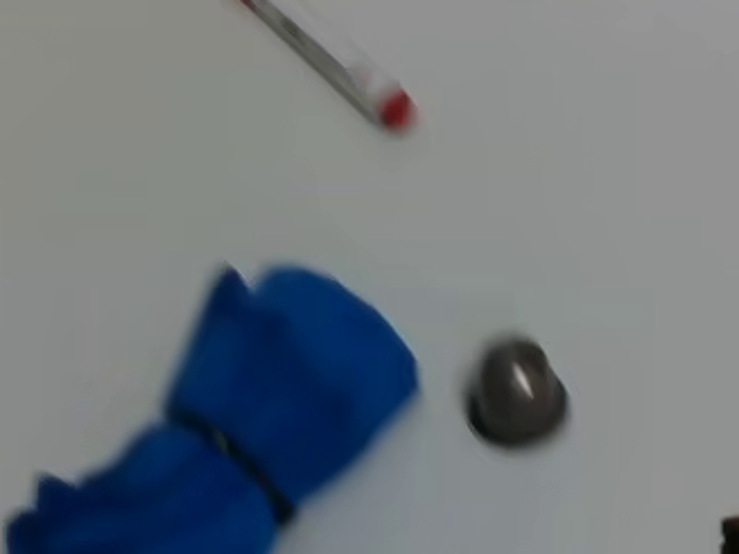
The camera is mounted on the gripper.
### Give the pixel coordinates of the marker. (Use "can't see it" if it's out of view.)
[306, 30]

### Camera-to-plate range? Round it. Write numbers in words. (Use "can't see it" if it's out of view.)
can't see it

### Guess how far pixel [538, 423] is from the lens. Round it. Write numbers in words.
forty-seven centimetres

